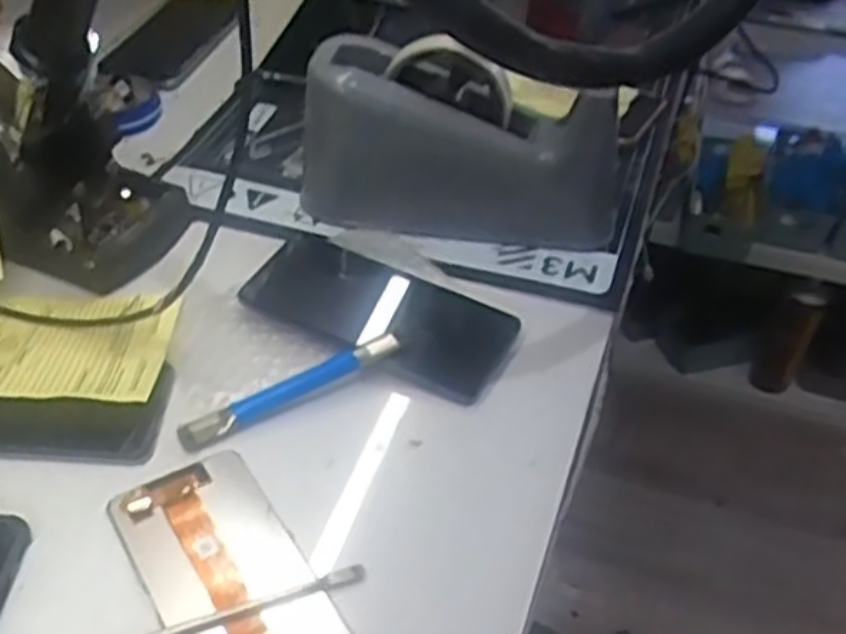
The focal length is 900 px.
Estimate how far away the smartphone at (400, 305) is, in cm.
54.3
